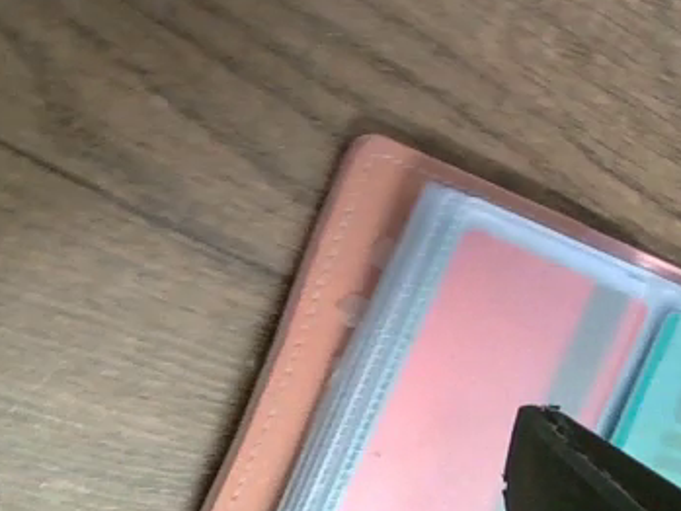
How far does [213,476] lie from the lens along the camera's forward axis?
155 millimetres

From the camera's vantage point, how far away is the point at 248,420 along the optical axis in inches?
5.97

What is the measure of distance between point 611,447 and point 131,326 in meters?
0.085

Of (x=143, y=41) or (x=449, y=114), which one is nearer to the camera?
(x=143, y=41)

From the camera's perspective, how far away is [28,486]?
0.454 feet

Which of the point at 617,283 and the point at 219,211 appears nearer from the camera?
the point at 219,211

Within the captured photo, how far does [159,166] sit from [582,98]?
93mm

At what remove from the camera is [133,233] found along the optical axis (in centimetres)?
13.4

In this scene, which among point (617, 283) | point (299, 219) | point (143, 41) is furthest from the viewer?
point (617, 283)

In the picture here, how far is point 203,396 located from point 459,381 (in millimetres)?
50

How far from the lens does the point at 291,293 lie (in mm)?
151

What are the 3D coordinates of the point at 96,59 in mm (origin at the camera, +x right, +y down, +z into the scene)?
(-41, -33, 123)

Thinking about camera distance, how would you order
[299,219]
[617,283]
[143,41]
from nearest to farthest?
[143,41] < [299,219] < [617,283]

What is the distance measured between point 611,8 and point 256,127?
83 mm

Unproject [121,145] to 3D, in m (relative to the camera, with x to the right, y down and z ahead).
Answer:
(-0.038, -0.019, 0.129)

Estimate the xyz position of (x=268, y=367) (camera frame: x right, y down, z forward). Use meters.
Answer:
(-0.014, 0.022, 0.151)

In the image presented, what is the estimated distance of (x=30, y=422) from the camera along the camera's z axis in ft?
0.444

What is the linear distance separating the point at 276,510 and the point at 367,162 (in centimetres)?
7.1

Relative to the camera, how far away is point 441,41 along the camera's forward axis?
0.151m

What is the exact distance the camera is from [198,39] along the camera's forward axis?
13.0 centimetres

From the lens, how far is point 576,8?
6.39 inches

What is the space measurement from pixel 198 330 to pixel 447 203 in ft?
0.173

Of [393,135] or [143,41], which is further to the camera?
[393,135]
